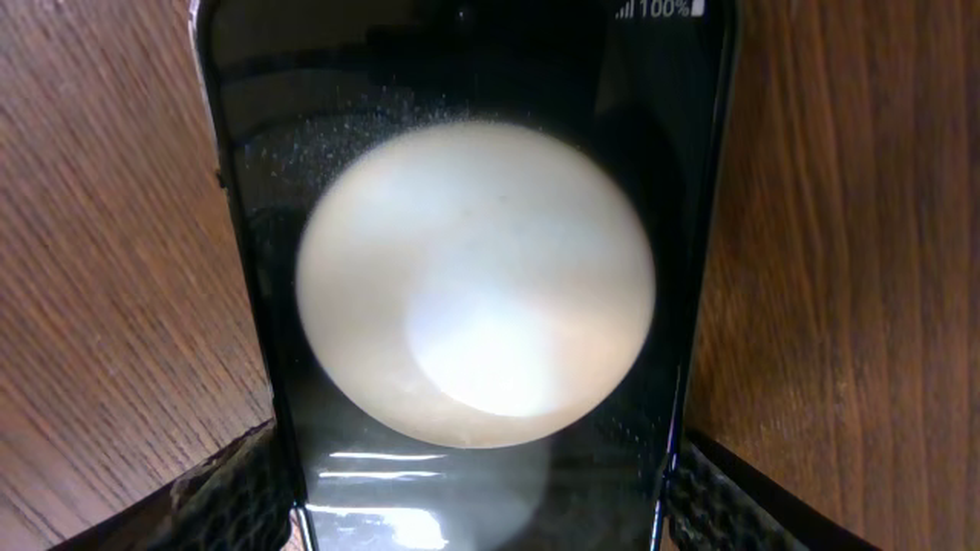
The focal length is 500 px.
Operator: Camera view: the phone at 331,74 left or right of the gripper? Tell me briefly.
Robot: Horizontally, the phone at 331,74 is offset from the gripper to the left.
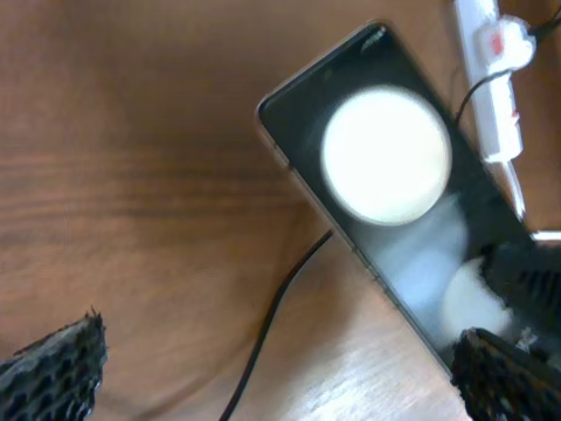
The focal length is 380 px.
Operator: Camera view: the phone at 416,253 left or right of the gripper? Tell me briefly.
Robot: Horizontally, the phone at 416,253 is offset from the gripper to the right.
